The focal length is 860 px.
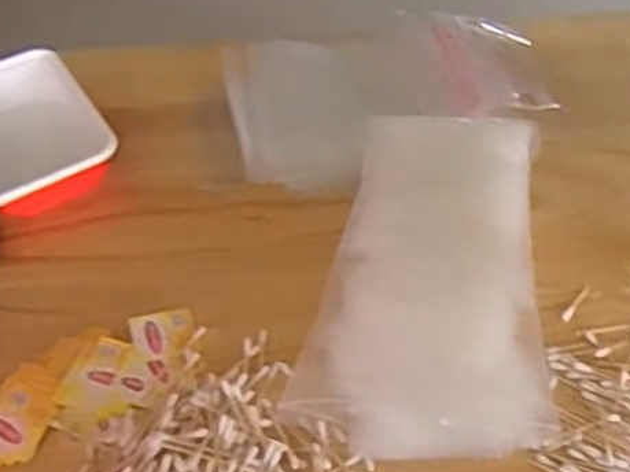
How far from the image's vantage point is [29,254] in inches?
27.49

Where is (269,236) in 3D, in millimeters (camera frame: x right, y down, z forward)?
(-34, 0, 684)

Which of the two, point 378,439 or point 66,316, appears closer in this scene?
point 378,439

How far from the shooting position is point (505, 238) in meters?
0.608

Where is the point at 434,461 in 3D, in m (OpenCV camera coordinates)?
(0.076, 0.143, 0.548)

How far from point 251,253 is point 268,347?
87mm

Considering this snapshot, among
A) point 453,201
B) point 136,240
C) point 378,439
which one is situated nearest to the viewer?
point 378,439

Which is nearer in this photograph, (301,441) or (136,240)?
(301,441)

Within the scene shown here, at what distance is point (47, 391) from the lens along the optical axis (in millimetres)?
610

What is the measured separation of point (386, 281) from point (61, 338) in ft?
0.760

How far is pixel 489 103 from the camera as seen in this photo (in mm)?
731

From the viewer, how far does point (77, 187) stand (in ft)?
2.364

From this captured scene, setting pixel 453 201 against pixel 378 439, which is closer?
pixel 378 439

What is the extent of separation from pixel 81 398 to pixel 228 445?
11.3cm

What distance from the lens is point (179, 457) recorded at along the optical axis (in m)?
0.551

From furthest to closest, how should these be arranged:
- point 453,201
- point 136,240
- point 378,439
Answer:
point 136,240, point 453,201, point 378,439

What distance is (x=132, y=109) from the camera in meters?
0.776

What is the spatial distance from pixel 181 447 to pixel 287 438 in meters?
0.065

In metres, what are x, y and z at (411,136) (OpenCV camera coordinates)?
(0.072, -0.075, 0.638)

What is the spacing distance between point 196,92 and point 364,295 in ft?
0.954

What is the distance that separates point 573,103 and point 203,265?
346mm

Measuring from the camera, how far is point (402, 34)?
0.794 m

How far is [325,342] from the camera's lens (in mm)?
584
